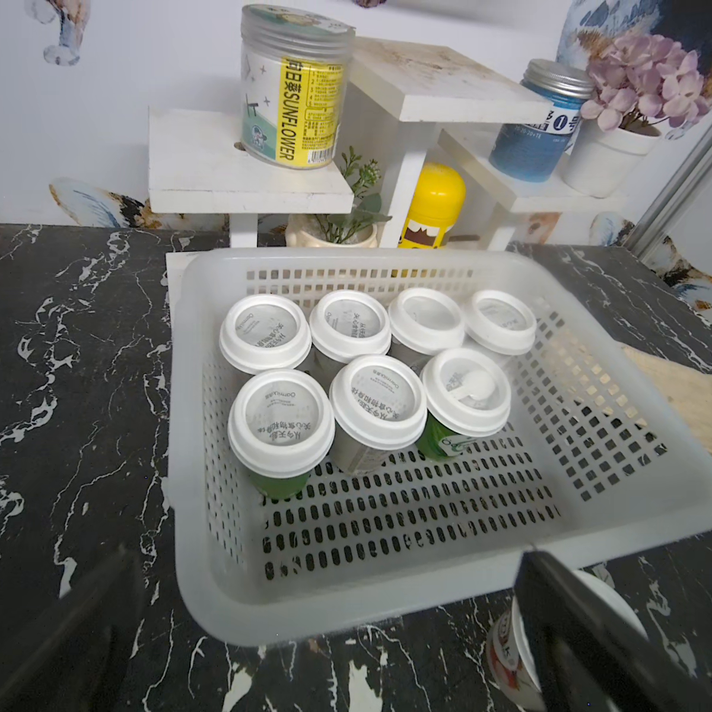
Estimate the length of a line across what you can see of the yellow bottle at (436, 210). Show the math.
Physical size ≈ 5.4 cm
Endpoints: (411, 202), (458, 217)
Size in pixels = sqrt((458 - 411)^2 + (217 - 202)^2) = 49 px
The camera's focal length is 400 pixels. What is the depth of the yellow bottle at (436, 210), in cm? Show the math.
Depth = focal length * physical size / size in pixels = 400 * 5.4 / 49 = 44.1 cm
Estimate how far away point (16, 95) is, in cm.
41.3
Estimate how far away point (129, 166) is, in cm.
48.1
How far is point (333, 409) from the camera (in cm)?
27.5
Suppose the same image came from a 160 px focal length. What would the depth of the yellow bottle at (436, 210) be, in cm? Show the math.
Depth = focal length * physical size / size in pixels = 160 * 5.4 / 49 = 17.6 cm
